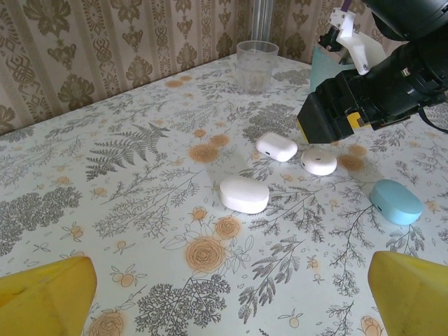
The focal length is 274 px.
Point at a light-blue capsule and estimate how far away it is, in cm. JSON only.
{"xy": [396, 201], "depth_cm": 31.3}
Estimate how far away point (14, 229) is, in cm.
29.7
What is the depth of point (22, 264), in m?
0.267
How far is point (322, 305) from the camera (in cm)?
24.4
